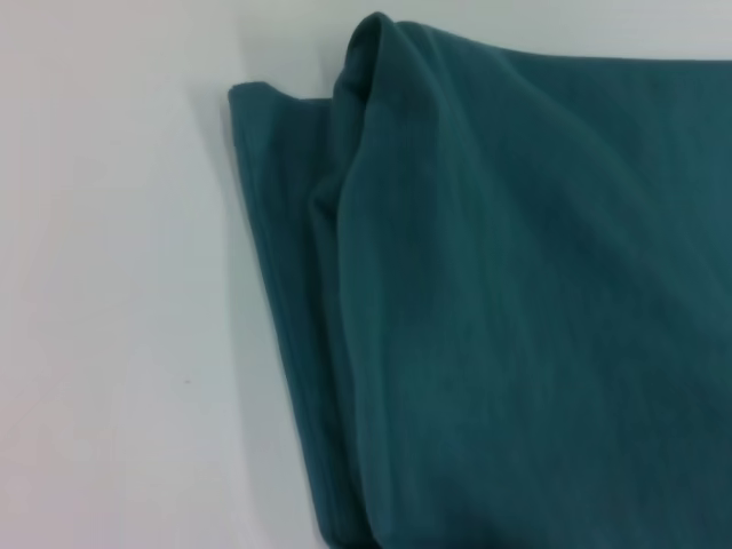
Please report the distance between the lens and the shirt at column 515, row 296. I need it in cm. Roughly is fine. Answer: around 22cm
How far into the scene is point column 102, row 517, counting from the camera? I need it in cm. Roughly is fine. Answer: around 18cm
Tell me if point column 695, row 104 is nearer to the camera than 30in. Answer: yes
